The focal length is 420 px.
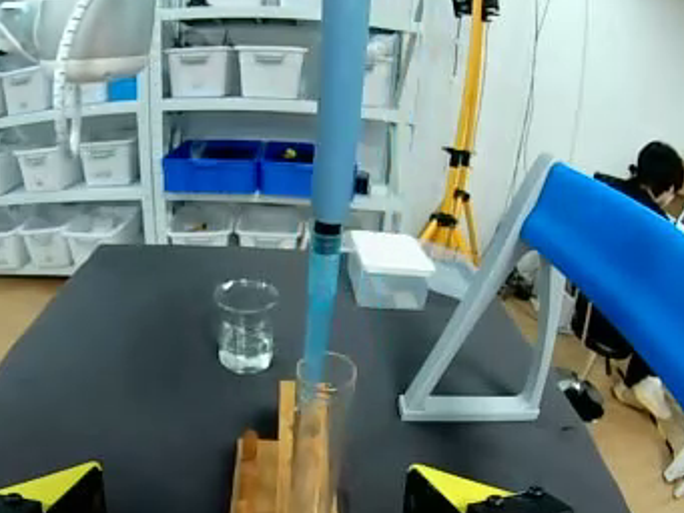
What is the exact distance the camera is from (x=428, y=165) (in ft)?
7.815

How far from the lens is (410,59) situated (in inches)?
77.22

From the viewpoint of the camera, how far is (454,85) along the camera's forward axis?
2.213 m

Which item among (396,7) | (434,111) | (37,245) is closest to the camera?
(396,7)

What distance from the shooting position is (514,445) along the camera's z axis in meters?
0.377

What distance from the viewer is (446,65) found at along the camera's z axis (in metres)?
2.162

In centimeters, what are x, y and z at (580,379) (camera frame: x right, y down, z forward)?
(113.0, 50.4, 167.6)

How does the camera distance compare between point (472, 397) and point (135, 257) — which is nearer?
point (472, 397)

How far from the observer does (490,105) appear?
226.7 centimetres

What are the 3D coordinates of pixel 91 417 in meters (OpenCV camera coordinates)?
(-0.236, 0.150, 0.329)

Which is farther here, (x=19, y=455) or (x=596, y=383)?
(x=596, y=383)

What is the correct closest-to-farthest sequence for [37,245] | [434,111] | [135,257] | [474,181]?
[135,257]
[37,245]
[434,111]
[474,181]

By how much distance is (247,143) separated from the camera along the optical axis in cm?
218.9

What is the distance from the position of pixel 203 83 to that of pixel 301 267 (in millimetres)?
1357

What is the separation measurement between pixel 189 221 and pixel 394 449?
6.199 ft

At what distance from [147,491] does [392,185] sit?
2129mm

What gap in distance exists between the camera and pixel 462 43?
208.5 cm

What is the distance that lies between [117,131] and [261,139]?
2.630 feet

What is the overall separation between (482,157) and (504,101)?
14.81 inches

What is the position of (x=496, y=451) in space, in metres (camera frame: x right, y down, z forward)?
(0.161, 0.183, 0.368)

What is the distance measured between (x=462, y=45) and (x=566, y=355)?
1715 mm

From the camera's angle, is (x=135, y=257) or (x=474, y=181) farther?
(x=474, y=181)

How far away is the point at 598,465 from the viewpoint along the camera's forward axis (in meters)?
0.355
